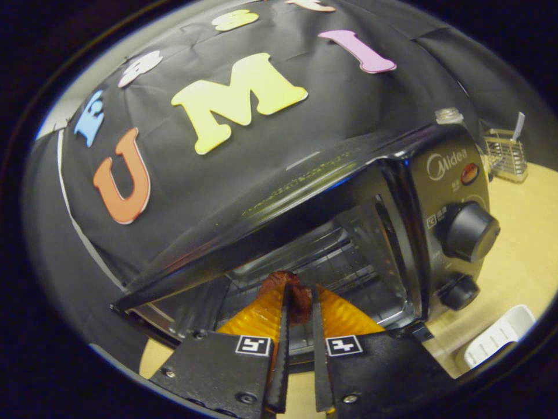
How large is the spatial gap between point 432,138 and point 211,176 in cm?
49.9

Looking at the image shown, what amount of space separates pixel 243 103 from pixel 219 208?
1.107 feet

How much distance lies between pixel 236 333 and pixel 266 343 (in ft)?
0.076

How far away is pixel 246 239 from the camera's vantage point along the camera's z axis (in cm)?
8.0

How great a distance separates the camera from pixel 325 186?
7.1 cm

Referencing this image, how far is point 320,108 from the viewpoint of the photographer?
1.387 ft

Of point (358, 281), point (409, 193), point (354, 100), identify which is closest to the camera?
point (409, 193)

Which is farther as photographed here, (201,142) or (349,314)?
(201,142)

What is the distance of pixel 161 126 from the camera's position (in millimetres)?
423

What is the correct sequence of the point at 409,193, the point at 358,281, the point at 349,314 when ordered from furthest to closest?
the point at 358,281
the point at 349,314
the point at 409,193

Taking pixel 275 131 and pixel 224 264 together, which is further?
pixel 275 131

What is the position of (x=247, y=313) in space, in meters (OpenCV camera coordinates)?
(-0.021, 0.071, 0.096)

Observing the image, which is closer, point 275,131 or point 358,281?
point 358,281

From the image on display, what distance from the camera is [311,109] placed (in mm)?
426

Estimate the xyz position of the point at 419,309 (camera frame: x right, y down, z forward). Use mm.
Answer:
(112, 93, 98)

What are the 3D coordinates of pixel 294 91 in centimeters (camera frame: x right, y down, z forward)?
(3.3, -36.5, 41.3)

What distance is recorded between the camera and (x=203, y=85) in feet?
1.327

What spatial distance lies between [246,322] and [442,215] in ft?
0.403

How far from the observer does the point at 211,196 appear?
1.623 feet

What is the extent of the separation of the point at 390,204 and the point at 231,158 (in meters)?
0.467

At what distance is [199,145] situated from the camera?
17.82 inches

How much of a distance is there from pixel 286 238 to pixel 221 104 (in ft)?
1.705

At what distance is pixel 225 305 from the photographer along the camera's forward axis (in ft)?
0.869
